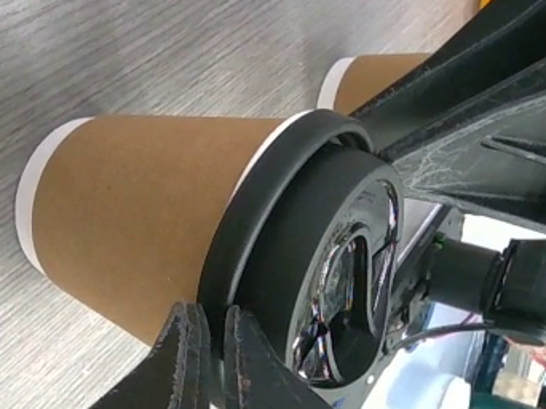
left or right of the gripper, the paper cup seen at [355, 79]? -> Right
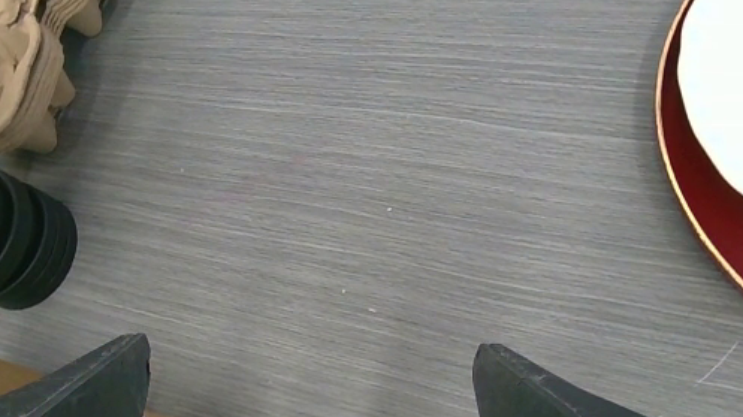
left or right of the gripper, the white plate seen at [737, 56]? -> Right
